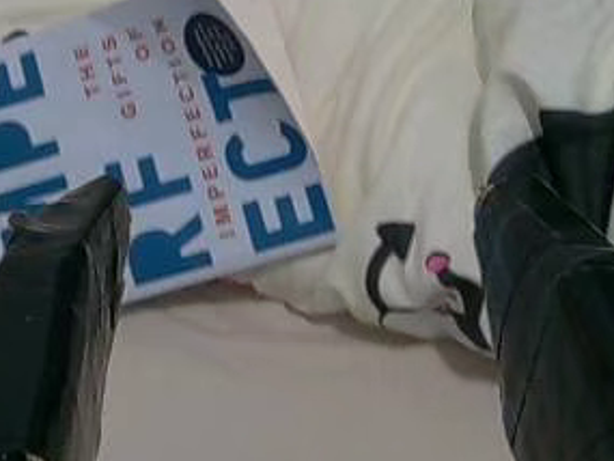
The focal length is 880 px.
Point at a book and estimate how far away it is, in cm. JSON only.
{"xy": [119, 154], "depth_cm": 43.1}
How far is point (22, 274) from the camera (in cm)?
7.9
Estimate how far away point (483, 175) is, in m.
0.386
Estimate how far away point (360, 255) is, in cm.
40.4
